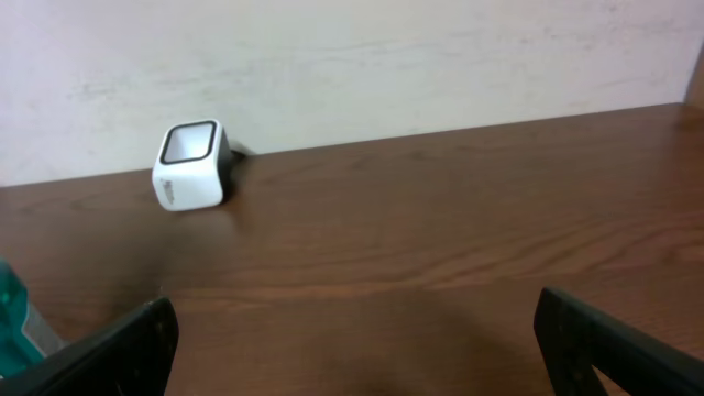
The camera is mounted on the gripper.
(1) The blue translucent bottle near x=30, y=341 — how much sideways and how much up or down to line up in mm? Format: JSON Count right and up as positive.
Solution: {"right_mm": -190, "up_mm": -95}
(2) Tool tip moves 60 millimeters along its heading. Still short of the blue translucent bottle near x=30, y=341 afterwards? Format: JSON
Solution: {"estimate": true}
